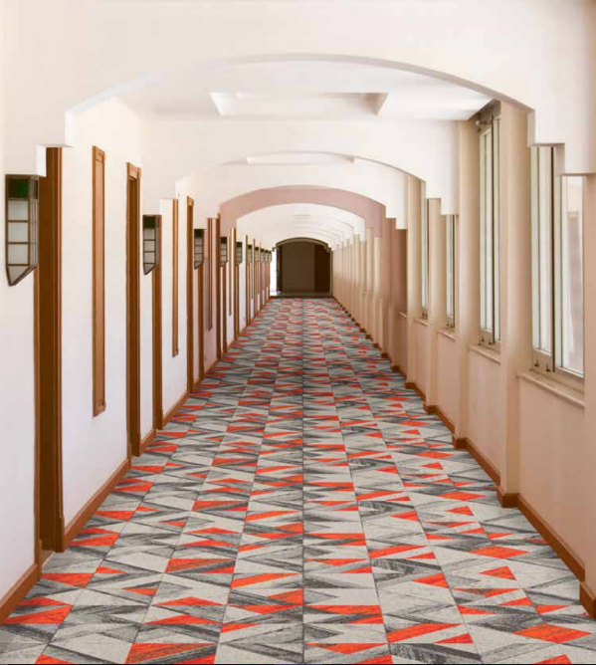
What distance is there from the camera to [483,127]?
912 cm

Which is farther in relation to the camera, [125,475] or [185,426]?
[185,426]

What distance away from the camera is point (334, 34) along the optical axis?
189 inches

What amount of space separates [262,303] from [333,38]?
30854mm

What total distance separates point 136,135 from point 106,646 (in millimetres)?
5700

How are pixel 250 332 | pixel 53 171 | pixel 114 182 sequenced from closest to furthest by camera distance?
1. pixel 53 171
2. pixel 114 182
3. pixel 250 332

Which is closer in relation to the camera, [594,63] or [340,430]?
[594,63]

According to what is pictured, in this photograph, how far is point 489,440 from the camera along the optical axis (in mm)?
8070

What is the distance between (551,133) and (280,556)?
8.75 ft

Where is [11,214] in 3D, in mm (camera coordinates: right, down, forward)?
(-1332, -548, 4789)

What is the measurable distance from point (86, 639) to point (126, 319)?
422cm

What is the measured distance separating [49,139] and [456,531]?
3317 mm

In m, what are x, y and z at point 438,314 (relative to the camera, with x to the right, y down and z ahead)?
(1.49, -0.20, 10.98)

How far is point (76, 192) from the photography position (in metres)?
6.35

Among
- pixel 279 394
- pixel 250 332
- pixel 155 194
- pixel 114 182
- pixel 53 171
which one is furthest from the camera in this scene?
pixel 250 332

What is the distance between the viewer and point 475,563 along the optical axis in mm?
5551

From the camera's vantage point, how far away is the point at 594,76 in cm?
477

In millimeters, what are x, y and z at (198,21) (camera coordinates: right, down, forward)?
(-461, -1442, 4777)

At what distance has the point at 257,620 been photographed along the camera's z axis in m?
4.64

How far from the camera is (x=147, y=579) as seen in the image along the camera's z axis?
17.3 feet

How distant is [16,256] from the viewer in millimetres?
4770

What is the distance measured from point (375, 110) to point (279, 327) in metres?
16.2

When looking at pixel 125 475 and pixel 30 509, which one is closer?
pixel 30 509
